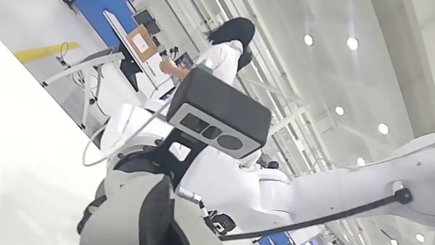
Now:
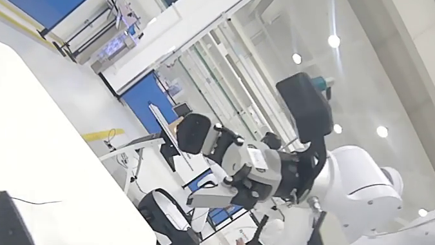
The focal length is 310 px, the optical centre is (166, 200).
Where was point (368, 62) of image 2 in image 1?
out of view
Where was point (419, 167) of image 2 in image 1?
[384, 82]
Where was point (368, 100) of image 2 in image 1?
[342, 8]
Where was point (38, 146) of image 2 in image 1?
out of view
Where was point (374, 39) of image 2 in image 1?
out of view
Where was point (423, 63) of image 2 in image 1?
out of view
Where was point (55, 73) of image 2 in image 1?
out of view
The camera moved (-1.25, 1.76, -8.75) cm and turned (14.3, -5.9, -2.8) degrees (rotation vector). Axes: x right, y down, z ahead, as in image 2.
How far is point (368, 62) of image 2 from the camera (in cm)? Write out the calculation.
Match in image 1: out of view, so can't triangulate
Depth by eye ≈ 401.6 cm
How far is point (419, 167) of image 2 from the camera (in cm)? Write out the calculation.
Match in image 1: (384, 82)
Lens distortion: too large to triangulate
Depth by eye ≈ 435.6 cm
